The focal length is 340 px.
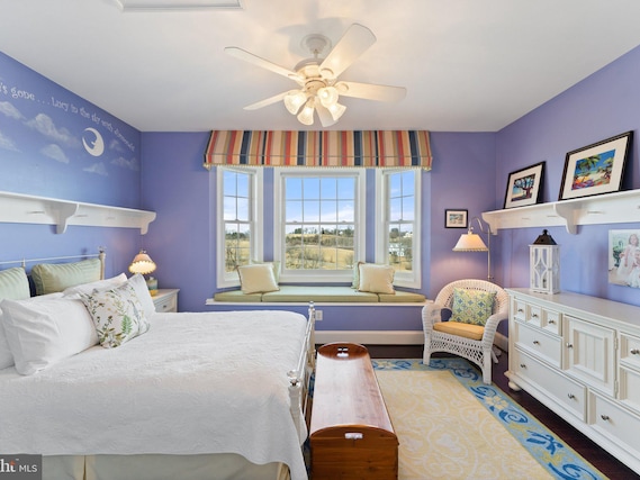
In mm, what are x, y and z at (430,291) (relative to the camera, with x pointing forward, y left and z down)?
(4195, -1378, 647)

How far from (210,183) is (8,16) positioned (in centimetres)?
233

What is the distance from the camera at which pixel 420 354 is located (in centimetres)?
379

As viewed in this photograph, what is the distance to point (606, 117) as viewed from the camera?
8.42 ft

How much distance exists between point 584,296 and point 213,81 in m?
3.53

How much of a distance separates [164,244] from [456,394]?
142 inches

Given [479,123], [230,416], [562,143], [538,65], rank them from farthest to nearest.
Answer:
[479,123], [562,143], [538,65], [230,416]

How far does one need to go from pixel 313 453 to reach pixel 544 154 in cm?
336

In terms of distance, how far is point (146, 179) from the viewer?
13.8 feet

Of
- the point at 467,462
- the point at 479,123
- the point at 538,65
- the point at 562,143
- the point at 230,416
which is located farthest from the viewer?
the point at 479,123

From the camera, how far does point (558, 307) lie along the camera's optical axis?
246 centimetres

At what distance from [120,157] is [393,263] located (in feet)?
11.6

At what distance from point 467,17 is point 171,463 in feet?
9.54

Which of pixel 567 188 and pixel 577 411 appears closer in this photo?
pixel 577 411

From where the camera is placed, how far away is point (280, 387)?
1.66 m

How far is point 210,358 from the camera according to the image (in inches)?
76.8

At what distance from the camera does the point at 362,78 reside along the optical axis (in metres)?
2.74

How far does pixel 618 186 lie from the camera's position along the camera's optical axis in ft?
7.90

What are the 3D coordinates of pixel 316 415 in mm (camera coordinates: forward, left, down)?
(1884, 19, 981)

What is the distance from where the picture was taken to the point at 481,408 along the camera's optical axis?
264cm

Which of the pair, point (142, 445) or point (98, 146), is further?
point (98, 146)

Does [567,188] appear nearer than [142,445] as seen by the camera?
No

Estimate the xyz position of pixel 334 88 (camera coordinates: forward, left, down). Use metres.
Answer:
(2.05, -0.09, -0.92)
